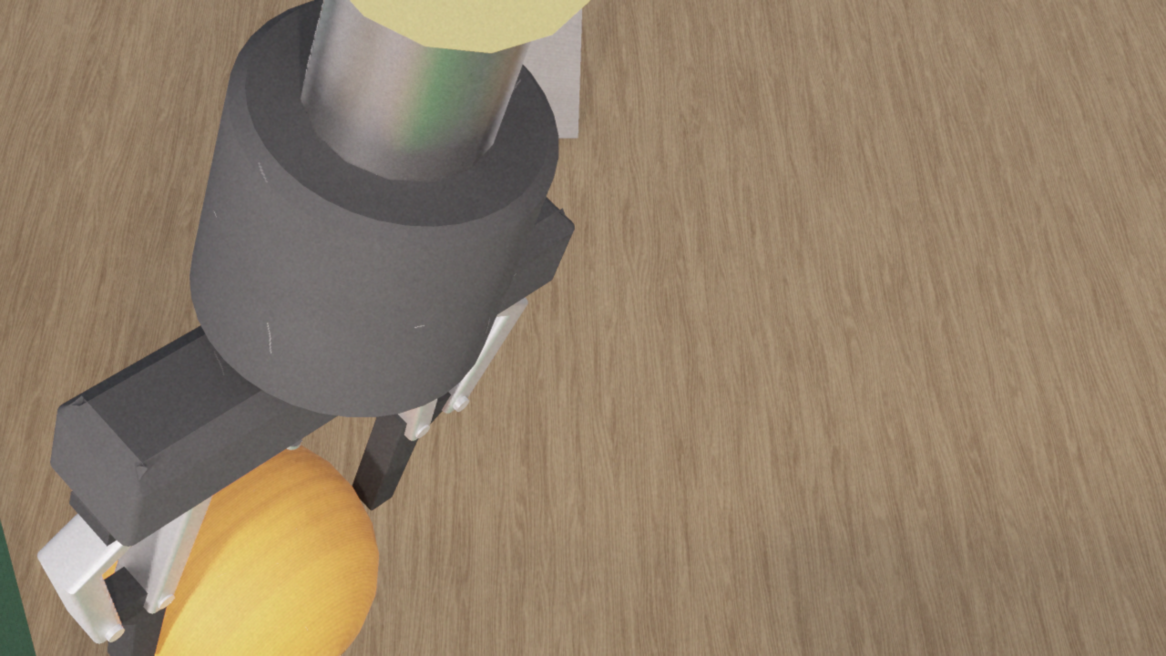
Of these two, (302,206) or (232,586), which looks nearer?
(302,206)

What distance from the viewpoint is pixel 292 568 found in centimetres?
51.9

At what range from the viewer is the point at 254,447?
43.7 centimetres

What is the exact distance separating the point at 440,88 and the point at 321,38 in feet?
0.089

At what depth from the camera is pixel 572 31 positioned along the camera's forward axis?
2.441 meters

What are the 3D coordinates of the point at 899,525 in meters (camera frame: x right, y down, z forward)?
(0.332, 0.207, 2.100)

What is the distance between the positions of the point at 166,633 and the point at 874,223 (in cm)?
200.2

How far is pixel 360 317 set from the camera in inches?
15.77

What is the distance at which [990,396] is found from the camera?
88.27 inches

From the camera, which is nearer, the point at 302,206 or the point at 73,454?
the point at 302,206

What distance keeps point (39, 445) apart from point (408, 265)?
1850 mm

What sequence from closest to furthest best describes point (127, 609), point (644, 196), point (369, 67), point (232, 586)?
point (369, 67)
point (127, 609)
point (232, 586)
point (644, 196)

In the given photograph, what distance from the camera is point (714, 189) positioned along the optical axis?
2.494m

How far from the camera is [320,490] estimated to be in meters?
0.534

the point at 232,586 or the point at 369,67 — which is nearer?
the point at 369,67

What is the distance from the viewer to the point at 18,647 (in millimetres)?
1495

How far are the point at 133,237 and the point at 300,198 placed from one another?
207.6 cm

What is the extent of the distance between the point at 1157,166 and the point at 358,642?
1229mm

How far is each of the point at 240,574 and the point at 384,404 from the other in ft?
0.357

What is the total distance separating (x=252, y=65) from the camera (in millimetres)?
396

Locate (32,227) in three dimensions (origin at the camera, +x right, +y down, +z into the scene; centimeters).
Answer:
(-66.2, -12.1, 240.7)

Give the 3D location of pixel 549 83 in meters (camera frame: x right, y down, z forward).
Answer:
(-0.041, -0.305, 2.494)

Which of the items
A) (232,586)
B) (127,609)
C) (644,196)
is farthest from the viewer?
(644,196)
